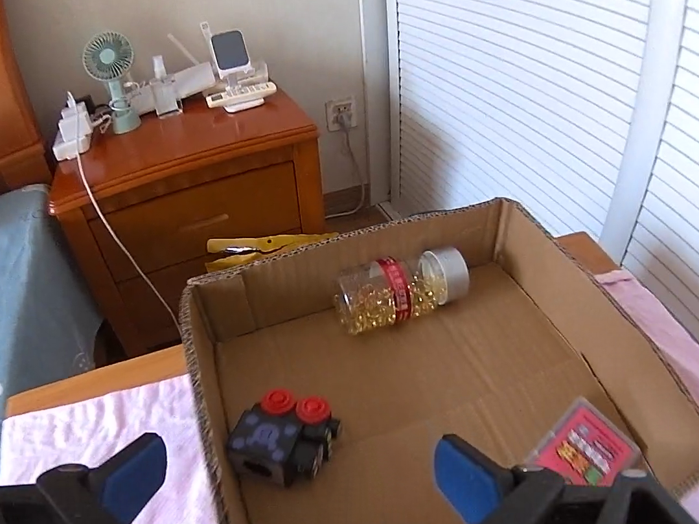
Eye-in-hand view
1. If a tape measure were stretched from the wooden nightstand at x=196, y=176 to the pill bottle at x=379, y=293, which way would it unroll in the image, left or right?
Right
2. If you index the photo as a matrix with rows counted from the top, does the pill bottle at x=379, y=293 sit in a later row than the wooden nightstand at x=196, y=176?
Yes
3. To shove the wooden nightstand at x=196, y=176 toward the middle of the image, which side of it do you press on, right or left?
Left
4. A robot ignoring depth compares the image sizes of the pill bottle at x=379, y=293 and the wooden nightstand at x=196, y=176. Would it underestimate or overestimate the true size of the pill bottle at x=379, y=293 relative to the wooden nightstand at x=196, y=176?
Overestimate
5. Adding atmospheric haze in post, where far objects fade toward gray, which of the pill bottle at x=379, y=293 or the wooden nightstand at x=196, y=176 would keep more of its original color?
The pill bottle
6. Rotate this image 180 degrees: would the pill bottle at x=379, y=293 then appear higher than the wooden nightstand at x=196, y=176?
Yes
